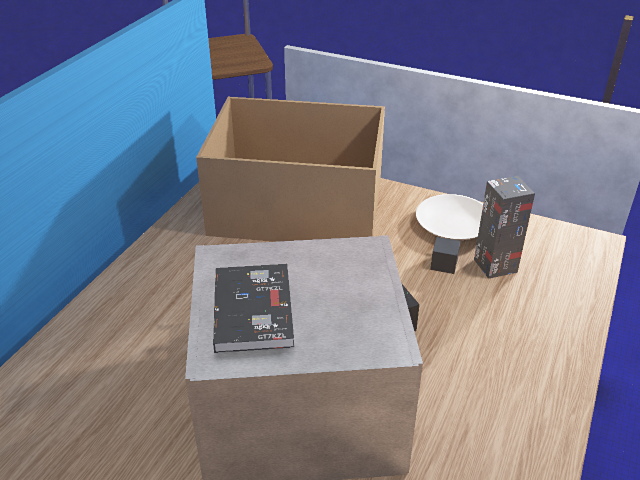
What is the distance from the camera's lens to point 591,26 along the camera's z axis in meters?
4.848

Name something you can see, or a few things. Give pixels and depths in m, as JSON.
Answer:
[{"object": "book", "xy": [252, 308], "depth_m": 1.109}, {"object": "block", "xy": [445, 255], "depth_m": 1.591}]

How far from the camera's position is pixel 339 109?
70.87 inches

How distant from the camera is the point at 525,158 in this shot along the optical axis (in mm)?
2083

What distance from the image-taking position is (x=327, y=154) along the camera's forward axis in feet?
6.183

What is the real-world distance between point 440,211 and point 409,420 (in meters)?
0.782

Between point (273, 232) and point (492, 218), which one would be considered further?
point (273, 232)

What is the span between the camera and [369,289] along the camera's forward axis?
1173mm

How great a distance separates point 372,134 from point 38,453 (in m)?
1.069

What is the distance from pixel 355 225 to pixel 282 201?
0.176 meters

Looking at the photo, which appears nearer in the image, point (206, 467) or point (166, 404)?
point (206, 467)

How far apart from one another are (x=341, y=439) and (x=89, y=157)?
0.878 m

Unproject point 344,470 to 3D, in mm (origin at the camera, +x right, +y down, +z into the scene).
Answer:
(40, 380, 1182)

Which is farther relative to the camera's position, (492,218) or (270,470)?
(492,218)

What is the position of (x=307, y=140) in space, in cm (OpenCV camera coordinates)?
(-3.3, -25.9, 186.7)

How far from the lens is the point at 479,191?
2211 mm

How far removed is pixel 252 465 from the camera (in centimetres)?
115.2

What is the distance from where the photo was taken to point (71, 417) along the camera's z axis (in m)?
1.300
